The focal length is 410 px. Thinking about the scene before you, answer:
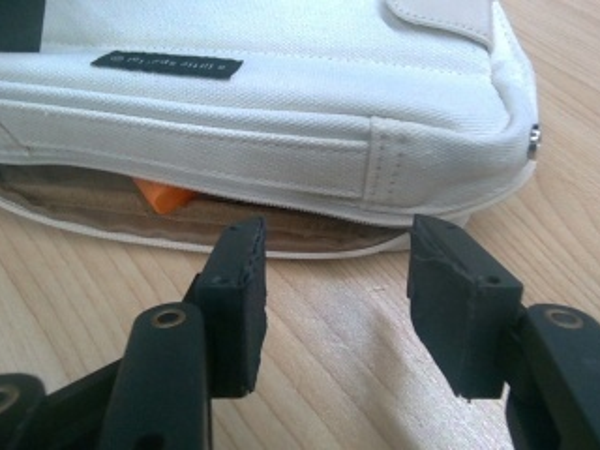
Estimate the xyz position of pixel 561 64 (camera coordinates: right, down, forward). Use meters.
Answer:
(0.121, -0.074, 0.186)

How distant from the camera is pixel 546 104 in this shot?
17.5cm

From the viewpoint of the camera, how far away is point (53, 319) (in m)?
0.139

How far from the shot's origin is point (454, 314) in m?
0.078

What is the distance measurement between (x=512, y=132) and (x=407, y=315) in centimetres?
6.5

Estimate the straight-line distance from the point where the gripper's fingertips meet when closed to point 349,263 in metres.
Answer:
0.034

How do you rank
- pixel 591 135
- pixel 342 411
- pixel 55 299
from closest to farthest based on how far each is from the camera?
pixel 342 411, pixel 55 299, pixel 591 135

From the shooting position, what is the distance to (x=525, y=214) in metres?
0.150

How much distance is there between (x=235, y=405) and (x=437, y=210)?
3.27 inches

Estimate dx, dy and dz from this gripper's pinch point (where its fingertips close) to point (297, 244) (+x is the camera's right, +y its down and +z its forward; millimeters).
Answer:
(-11, 1, 31)

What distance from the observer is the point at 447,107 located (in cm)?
10.6

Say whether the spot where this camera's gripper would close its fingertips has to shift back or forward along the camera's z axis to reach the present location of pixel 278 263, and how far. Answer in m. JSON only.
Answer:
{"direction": "forward", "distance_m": 0.033}

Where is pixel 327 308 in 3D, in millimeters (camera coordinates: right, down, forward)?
(9, 28, 137)

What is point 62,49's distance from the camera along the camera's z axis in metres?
0.125

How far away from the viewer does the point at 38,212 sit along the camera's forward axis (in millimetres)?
155

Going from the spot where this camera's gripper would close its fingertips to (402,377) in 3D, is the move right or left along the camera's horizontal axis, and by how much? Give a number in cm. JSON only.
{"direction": "right", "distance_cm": 2.2}

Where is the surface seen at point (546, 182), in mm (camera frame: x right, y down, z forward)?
(96, -16, 156)

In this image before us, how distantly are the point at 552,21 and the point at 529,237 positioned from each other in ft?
0.414

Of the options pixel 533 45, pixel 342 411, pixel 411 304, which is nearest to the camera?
pixel 411 304

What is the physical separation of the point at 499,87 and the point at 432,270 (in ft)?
0.223

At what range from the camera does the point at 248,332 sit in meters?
0.074

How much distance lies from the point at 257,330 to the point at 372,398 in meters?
0.060

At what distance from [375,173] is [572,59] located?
145mm

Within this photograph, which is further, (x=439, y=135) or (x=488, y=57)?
(x=488, y=57)

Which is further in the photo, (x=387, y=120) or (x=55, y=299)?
(x=55, y=299)

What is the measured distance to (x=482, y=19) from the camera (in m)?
0.130
